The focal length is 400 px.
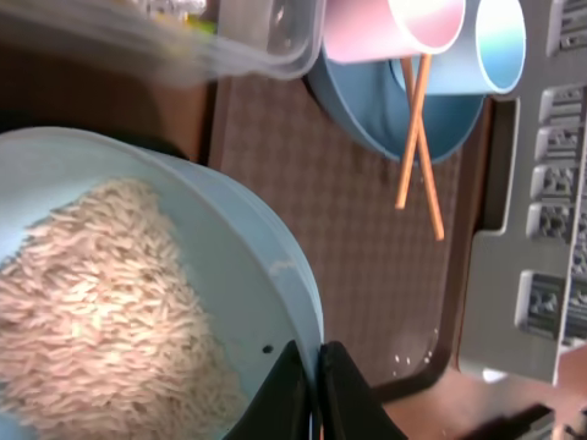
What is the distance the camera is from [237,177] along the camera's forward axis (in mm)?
263

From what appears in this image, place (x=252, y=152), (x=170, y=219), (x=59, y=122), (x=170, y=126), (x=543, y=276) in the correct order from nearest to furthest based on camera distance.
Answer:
1. (x=170, y=219)
2. (x=59, y=122)
3. (x=170, y=126)
4. (x=252, y=152)
5. (x=543, y=276)

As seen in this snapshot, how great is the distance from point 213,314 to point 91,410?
0.174ft

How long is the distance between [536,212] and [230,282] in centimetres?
38.9

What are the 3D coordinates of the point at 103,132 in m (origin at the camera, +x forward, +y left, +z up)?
(0.215, 0.101, 0.047)

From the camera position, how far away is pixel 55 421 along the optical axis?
0.429ft

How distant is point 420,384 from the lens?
39.4cm

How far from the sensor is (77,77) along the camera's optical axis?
8.10 inches

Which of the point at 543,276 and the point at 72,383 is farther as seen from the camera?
the point at 543,276

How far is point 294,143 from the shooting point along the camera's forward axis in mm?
287

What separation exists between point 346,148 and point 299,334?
25.4 cm

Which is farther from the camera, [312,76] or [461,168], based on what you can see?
[461,168]

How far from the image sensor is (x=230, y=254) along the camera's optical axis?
12.2cm

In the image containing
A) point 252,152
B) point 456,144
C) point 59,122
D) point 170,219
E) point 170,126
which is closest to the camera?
point 170,219

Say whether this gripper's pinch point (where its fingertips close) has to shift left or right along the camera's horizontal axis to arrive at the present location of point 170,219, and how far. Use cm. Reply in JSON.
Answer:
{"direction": "left", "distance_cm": 4.2}

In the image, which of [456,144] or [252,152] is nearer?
[252,152]

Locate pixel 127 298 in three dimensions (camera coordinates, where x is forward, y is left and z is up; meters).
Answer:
(0.130, 0.053, -0.025)

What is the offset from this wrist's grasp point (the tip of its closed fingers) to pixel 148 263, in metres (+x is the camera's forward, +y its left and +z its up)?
(0.034, 0.049, 0.020)

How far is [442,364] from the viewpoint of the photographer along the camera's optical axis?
0.410 metres

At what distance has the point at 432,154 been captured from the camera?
314mm

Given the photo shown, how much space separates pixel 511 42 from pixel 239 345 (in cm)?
31.3

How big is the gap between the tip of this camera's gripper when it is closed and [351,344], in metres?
0.260

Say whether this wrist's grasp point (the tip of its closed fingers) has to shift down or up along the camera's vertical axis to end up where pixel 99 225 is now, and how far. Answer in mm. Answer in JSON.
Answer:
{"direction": "up", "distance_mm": 32}

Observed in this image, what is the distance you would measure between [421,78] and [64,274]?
0.253m

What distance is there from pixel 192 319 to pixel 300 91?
0.668ft

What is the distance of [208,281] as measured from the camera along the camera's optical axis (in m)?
0.127

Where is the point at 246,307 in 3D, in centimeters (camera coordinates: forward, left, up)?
(12.3, 1.4, -2.7)
